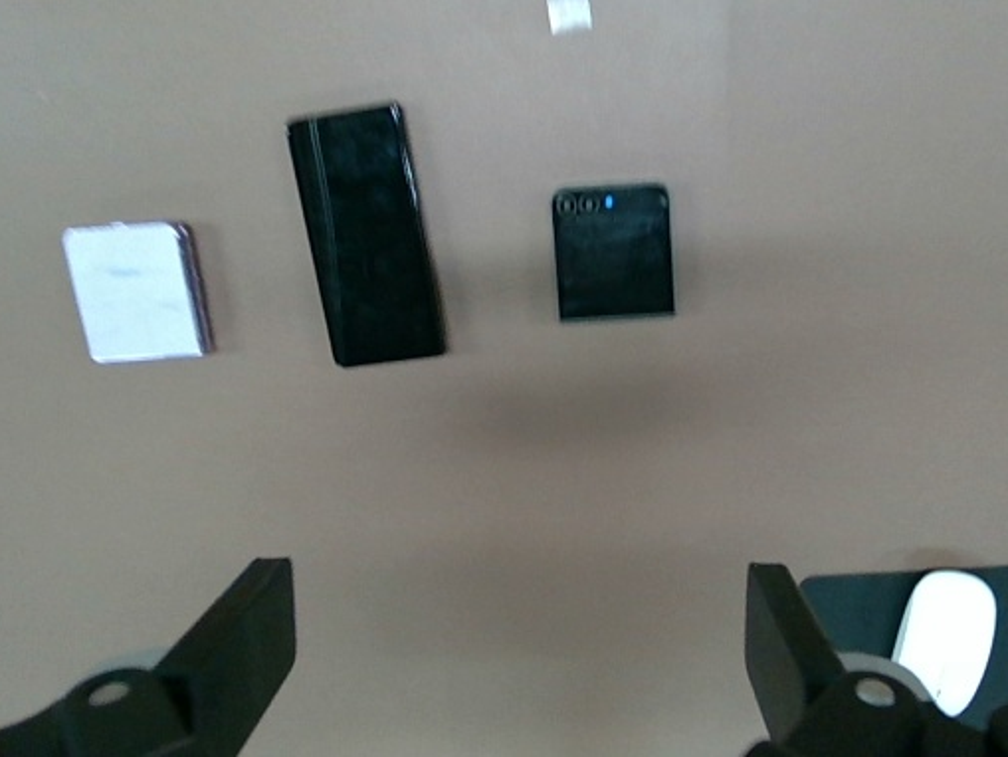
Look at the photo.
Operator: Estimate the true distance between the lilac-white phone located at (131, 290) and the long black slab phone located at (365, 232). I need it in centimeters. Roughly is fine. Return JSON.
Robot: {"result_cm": 15}
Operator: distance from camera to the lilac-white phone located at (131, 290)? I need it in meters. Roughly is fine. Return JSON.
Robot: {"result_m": 0.48}
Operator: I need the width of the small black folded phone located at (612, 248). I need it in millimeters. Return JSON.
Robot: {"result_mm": 71}
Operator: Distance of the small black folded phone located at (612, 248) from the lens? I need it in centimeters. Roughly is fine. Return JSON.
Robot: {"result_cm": 47}
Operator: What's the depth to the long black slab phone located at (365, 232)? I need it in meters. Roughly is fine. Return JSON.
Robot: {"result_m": 0.47}
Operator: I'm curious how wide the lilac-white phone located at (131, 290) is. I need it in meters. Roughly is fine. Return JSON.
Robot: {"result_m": 0.08}
